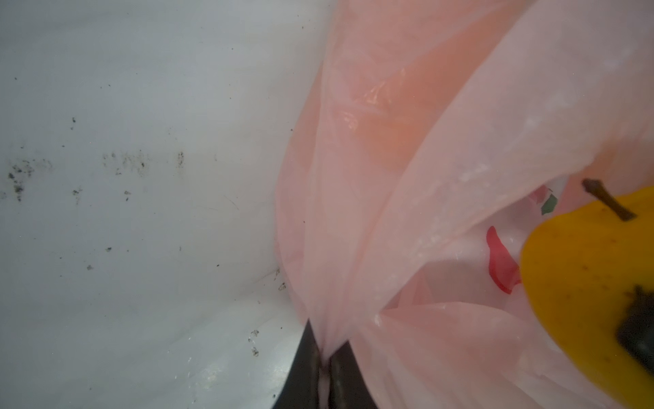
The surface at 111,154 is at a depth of 162 millimetres.
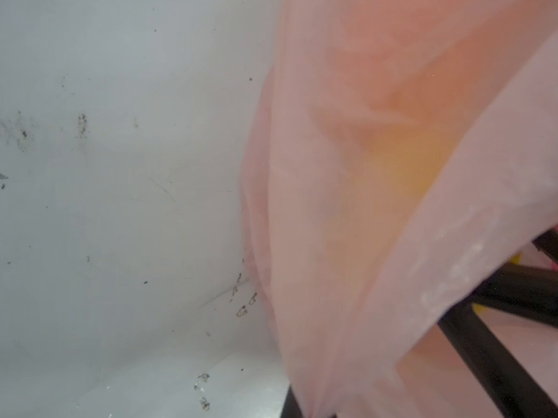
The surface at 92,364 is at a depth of 150 millimetres.
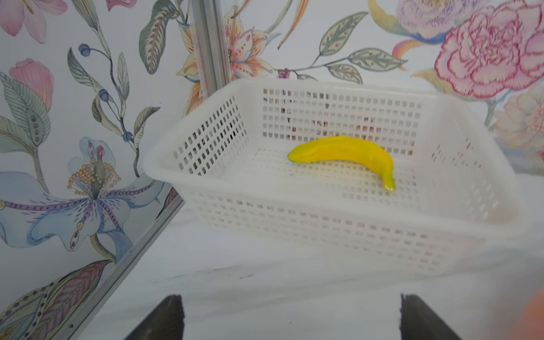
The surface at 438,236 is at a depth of 220 millimetres.
